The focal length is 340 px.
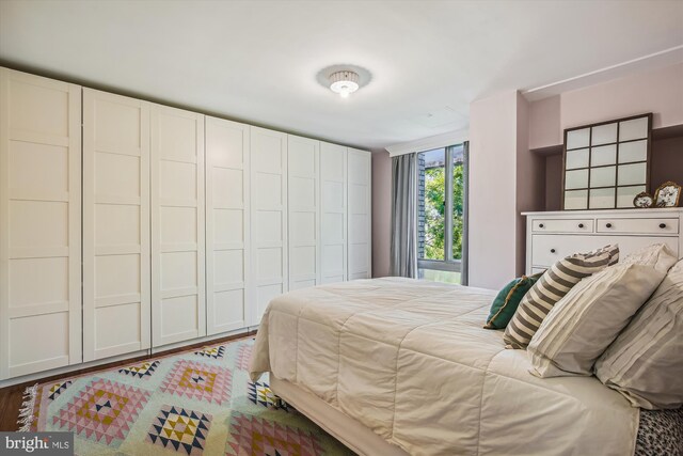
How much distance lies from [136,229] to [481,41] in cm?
320

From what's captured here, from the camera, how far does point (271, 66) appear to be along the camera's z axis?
2.62 meters

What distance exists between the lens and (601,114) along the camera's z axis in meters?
2.81

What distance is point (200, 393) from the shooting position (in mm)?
2461

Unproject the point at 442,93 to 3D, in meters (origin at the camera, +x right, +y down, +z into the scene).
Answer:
(0.92, -1.23, 3.11)

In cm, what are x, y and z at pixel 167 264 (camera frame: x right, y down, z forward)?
(-170, 35, 331)

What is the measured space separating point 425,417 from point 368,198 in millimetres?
4117

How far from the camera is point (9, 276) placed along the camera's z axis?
100 inches

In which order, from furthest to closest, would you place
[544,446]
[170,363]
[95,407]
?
[170,363] > [95,407] > [544,446]

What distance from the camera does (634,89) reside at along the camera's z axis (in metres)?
2.65

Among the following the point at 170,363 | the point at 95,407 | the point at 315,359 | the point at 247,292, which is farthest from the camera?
the point at 247,292

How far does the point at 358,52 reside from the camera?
2406mm

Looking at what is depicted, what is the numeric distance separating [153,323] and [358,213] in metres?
2.99

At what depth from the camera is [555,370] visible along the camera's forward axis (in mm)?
1075

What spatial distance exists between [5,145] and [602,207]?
4639 mm

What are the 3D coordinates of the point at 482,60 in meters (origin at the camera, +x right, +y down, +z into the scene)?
(1.04, -1.23, 2.50)

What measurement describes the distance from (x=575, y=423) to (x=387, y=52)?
91.3 inches

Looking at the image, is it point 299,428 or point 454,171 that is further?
point 454,171

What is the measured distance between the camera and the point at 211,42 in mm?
2268

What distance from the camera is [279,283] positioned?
4176 millimetres

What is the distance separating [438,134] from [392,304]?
10.2ft

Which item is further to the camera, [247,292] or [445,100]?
[247,292]

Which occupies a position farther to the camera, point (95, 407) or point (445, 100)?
point (445, 100)
